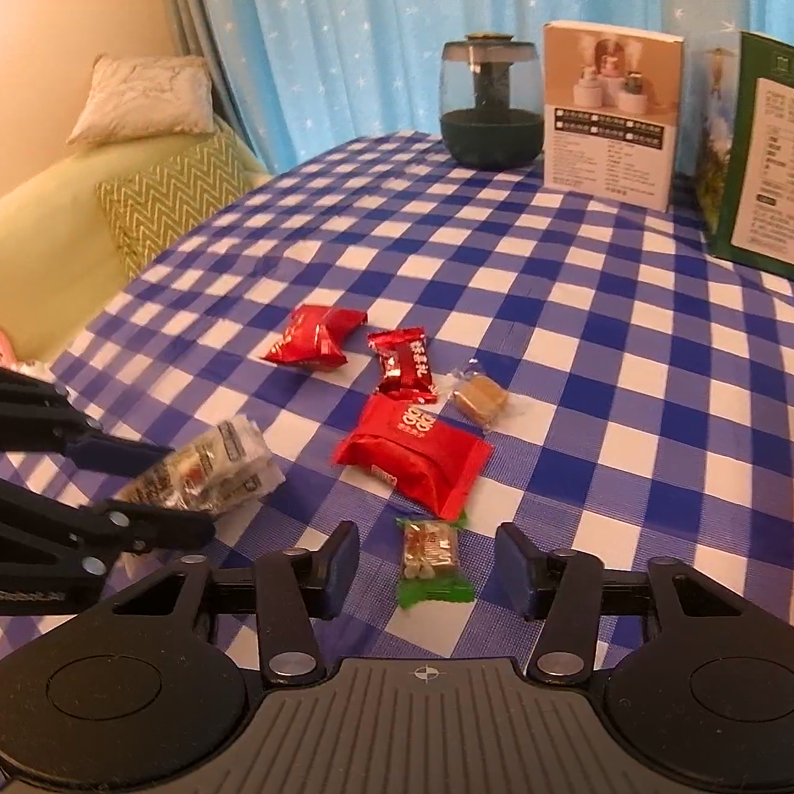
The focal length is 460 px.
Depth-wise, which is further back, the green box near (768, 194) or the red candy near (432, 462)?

The more distant is the green box.

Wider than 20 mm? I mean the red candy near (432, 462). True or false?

true

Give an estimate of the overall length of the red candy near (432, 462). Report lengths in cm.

Roughly 5.8 cm.

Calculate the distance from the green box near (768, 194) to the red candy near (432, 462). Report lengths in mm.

approx 330 mm

